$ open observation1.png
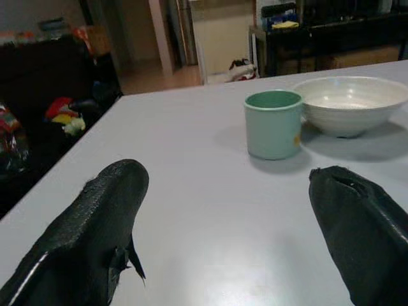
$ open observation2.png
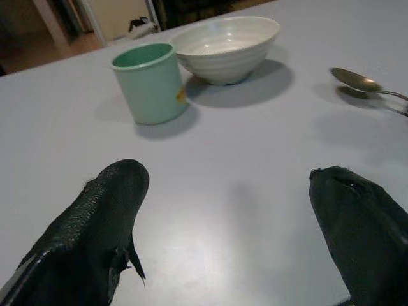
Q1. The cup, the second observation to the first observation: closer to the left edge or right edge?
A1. Right edge.

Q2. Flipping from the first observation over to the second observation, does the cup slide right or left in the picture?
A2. Left.

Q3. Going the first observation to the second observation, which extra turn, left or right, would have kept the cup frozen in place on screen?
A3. Left.

